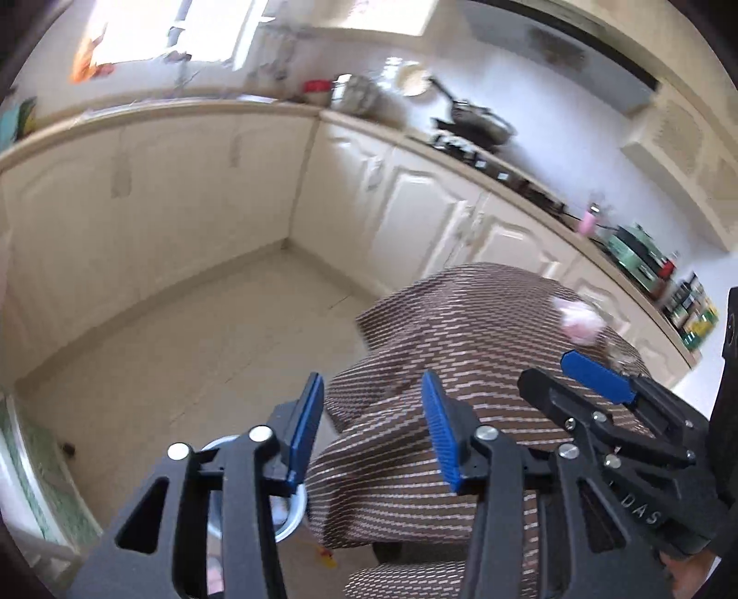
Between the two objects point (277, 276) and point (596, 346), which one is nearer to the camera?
point (596, 346)

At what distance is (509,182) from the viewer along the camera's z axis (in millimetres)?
919

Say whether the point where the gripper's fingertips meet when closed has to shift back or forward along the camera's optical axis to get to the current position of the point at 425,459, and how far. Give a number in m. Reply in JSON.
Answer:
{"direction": "forward", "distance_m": 0.110}

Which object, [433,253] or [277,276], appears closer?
[433,253]

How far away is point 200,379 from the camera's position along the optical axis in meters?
0.813

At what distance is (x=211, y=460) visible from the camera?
7.1cm

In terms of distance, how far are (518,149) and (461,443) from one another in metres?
1.567

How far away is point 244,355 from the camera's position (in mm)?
954

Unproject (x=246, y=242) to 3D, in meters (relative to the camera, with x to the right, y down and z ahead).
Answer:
(-0.582, -0.310, 1.218)

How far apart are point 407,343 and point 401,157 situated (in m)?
0.894

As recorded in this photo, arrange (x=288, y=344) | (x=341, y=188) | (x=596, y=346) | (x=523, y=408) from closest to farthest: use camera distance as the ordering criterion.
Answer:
(x=523, y=408) → (x=596, y=346) → (x=288, y=344) → (x=341, y=188)

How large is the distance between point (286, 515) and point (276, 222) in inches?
49.08

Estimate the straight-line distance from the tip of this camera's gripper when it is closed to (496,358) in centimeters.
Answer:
17.8

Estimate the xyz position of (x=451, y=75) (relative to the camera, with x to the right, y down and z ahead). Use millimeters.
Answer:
(440, -1284, 1133)

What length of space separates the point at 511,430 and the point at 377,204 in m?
1.079

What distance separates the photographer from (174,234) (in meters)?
0.833

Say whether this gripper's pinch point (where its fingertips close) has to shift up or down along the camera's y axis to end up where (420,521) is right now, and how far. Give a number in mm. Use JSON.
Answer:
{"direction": "down", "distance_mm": 170}

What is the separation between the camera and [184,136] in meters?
0.628

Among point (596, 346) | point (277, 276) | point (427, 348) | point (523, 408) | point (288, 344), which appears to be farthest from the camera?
point (277, 276)

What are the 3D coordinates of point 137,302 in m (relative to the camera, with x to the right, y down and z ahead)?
(-0.895, -0.025, 0.818)

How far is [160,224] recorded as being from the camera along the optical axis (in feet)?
2.473

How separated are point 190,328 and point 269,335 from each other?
12.75 inches

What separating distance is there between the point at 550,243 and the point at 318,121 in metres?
1.085

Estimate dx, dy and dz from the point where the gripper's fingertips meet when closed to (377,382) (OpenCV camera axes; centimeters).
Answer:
(0.9, 6.9, 26.1)

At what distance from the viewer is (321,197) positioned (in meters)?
1.253

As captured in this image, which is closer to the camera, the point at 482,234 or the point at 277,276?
the point at 482,234

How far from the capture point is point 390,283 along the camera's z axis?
1.268 metres
